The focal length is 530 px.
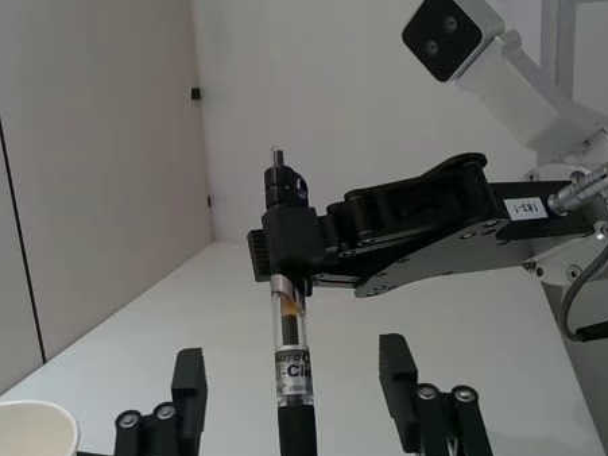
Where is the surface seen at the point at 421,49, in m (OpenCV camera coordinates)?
(0.071, -0.109, 0.319)

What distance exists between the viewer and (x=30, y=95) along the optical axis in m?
0.503

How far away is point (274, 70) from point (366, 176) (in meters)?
0.217

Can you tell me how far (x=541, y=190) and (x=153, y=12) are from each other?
0.628 meters

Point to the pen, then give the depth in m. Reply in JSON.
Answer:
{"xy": [293, 374], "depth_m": 0.170}

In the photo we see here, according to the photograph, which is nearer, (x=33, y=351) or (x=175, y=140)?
(x=33, y=351)

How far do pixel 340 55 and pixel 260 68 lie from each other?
0.126 meters

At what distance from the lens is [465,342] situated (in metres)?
0.575

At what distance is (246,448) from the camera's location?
42.3 centimetres

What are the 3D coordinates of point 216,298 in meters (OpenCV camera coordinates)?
(-0.116, 0.092, 0.700)

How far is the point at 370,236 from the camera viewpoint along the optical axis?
183 millimetres

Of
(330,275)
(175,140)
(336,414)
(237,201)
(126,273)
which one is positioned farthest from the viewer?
(237,201)

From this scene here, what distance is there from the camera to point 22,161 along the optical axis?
501mm

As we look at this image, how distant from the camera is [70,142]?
1.850 feet

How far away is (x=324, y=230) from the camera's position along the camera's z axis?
191 millimetres

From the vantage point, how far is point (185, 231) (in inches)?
32.65

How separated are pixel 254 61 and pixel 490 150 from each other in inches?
14.86

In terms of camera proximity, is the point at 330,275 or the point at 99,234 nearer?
the point at 330,275
